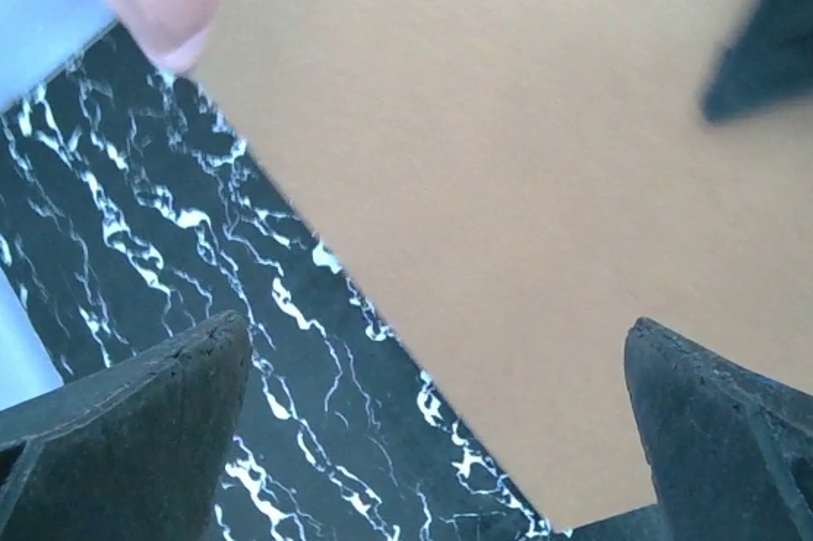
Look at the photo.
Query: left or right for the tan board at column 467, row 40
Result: The answer is right.
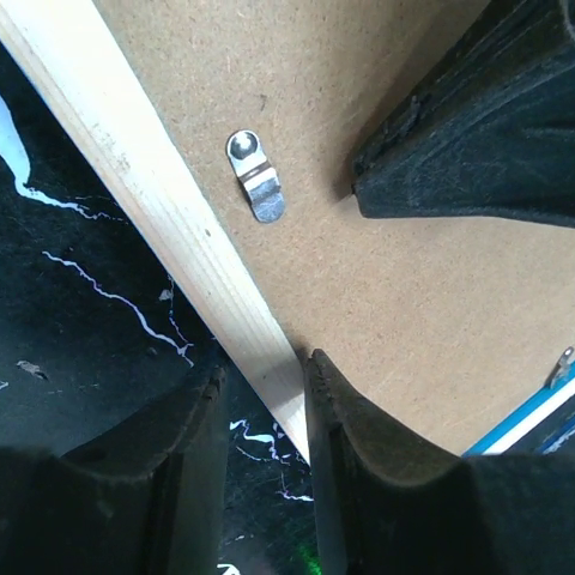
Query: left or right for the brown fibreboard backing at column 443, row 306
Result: The answer is right.
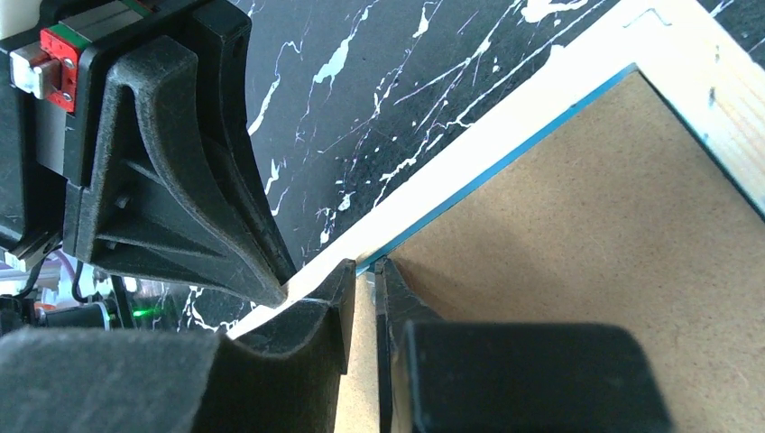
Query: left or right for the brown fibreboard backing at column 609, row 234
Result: The answer is right.
